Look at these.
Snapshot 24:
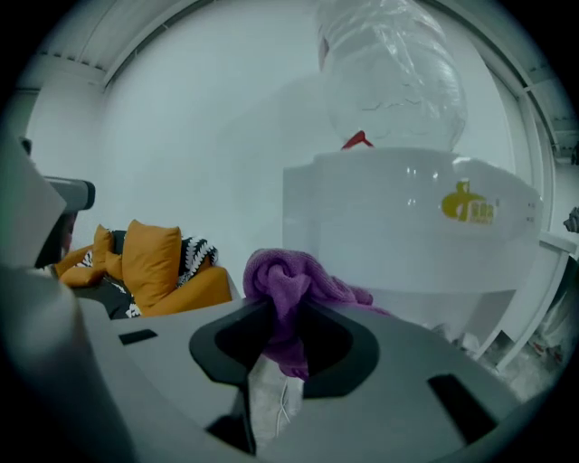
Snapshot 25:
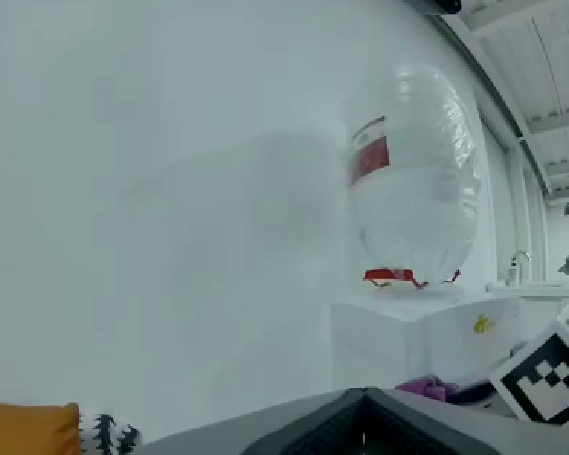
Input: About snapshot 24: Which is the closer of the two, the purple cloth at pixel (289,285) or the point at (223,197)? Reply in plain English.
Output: It's the purple cloth at pixel (289,285).
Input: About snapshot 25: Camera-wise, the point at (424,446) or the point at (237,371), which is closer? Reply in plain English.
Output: The point at (424,446) is nearer the lens.
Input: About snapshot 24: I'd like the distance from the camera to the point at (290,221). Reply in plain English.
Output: Around 43 centimeters.
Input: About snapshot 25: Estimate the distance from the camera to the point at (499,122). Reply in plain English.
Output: Roughly 194 centimeters.
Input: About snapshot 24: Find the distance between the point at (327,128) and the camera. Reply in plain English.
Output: Around 37 centimeters.
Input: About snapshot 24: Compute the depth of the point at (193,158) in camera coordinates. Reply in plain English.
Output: It's about 46 centimeters away.
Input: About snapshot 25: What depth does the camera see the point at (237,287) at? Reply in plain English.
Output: Maybe 49 centimeters.
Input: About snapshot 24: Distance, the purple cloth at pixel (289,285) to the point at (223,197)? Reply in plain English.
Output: It comes to 48 centimeters.
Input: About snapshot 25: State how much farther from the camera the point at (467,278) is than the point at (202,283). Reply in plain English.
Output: The point at (467,278) is 46 centimeters farther back.
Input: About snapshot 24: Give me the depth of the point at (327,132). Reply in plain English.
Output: It's 37 centimeters away.
